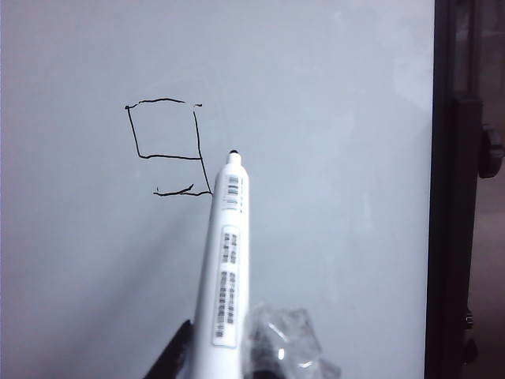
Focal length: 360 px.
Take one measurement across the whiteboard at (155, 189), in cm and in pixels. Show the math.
Real size ≈ 46.9 cm
Endpoints: (5, 189), (428, 189)
Apparent size = 428 - 5 = 423 px
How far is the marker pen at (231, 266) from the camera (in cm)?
10.7
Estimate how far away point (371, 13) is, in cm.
29.7
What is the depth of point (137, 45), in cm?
33.1
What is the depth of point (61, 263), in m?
0.466
